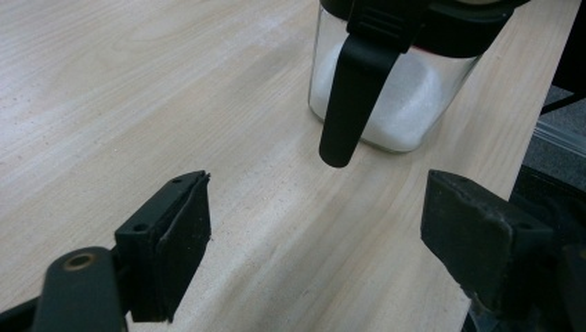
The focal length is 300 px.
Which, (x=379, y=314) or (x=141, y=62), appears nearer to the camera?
(x=379, y=314)

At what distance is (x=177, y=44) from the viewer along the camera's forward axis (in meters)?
0.214

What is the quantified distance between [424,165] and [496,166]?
0.142ft

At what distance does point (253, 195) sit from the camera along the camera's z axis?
154 millimetres

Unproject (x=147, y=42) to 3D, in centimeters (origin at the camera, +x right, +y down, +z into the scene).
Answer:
(-10.5, -8.9, 21.4)

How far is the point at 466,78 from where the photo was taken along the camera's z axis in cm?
13.3

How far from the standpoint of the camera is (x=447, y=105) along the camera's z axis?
144 millimetres

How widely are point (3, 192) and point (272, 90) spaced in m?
0.150

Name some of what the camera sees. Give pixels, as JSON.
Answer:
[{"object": "jar", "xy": [387, 90]}]

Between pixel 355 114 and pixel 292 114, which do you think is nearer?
pixel 355 114

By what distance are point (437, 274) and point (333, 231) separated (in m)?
0.051

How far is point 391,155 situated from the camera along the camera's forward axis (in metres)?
0.173

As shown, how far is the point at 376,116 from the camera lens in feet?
0.502

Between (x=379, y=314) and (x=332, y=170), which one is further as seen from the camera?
(x=332, y=170)

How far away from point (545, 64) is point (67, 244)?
1.090 ft

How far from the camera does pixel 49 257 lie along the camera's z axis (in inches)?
5.14

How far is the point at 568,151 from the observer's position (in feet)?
2.824

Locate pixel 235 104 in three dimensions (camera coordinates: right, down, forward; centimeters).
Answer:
(-3.6, -3.8, 18.7)
